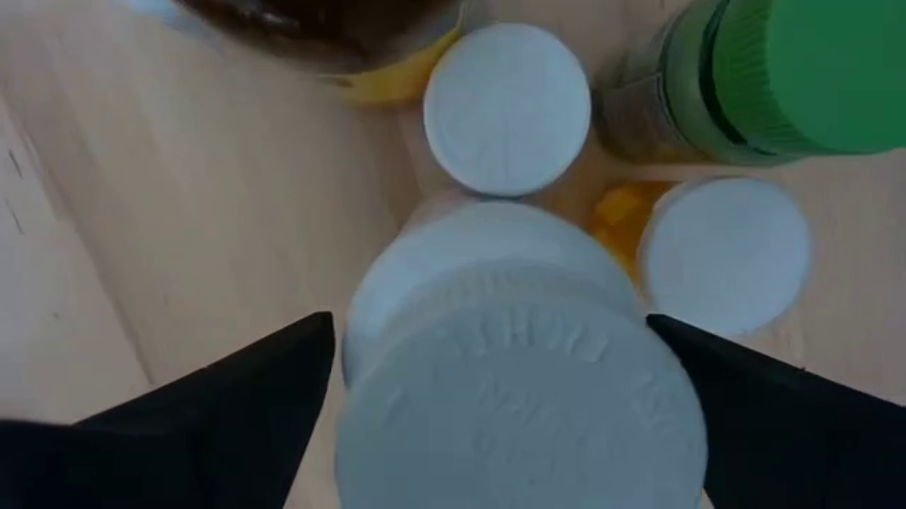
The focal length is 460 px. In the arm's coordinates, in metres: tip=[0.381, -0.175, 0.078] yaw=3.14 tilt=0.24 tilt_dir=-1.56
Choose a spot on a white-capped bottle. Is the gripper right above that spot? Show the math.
White-capped bottle: at (524, 412)
Spot straight below the gripper: (498, 338)
Gap right in the image ≈ -0.001 m
Gap up in the image ≈ 0.005 m (measured in the arm's xy plane; from this camera angle, the point appears below the landing spot)
Image right, in the arm's axes = (cos(yaw), sin(yaw)) = (cos(3.14), sin(3.14)) = (-1.000, 0.002)
Image up, in the arm's axes = (-sin(yaw), cos(yaw)) = (-0.002, -1.000)
Move = gap right * image right + gap up * image up = -0.001 * (-1.000, 0.002) + 0.005 * (-0.002, -1.000) = (0.001, -0.005) m
Goal = tip + move = (0.381, -0.175) + (0.001, -0.005) = (0.382, -0.180) m
Length of the move = sqrt(0.001^2 + (-0.005)^2) = 0.005 m
Lined up (within 0.02 m)? 0.005 < 0.02, so yes
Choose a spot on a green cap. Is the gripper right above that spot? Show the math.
Green cap: at (807, 71)
Spot straight below the gripper: (498, 338)
Gap right in the image ≈ 0.061 m
Gap up in the image ≈ 0.058 m
Image right, in the arm's axes = (cos(yaw), sin(yaw)) = (cos(3.14), sin(3.14)) = (-1.000, 0.002)
Image up, in the arm's axes = (-sin(yaw), cos(yaw)) = (-0.002, -1.000)
Move = gap right * image right + gap up * image up = 0.061 * (-1.000, 0.002) + 0.058 * (-0.002, -1.000) = (-0.061, -0.058) m
Goal = tip + move = (0.381, -0.175) + (-0.061, -0.058) = (0.320, -0.233) m
Length of the move = sqrt((-0.061)^2 + (-0.058)^2) = 0.084 m
Lined up (within 0.02 m)? 0.084 >= 0.02, so no
